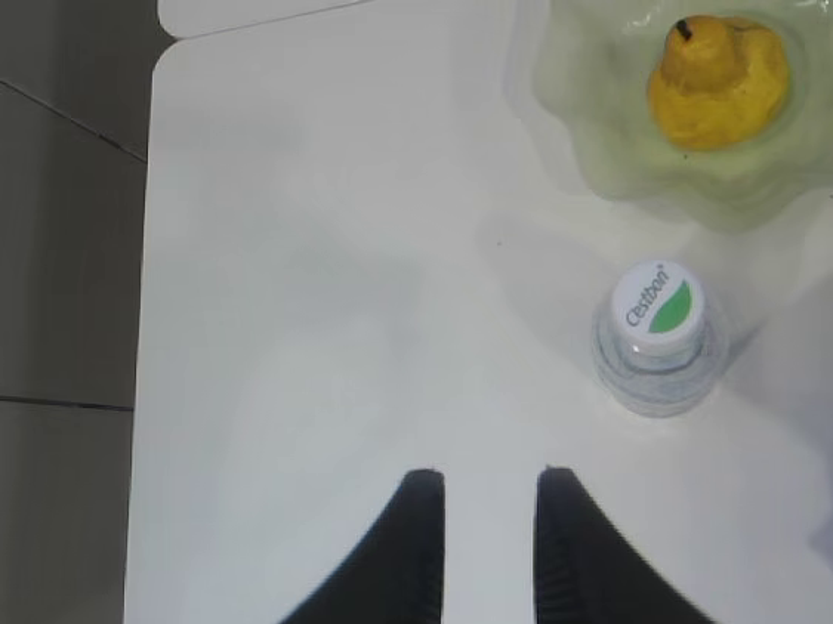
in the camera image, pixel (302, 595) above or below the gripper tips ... Below
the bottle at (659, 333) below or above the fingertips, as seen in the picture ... Above
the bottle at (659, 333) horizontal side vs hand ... Right
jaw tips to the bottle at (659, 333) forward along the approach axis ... 13.5 centimeters
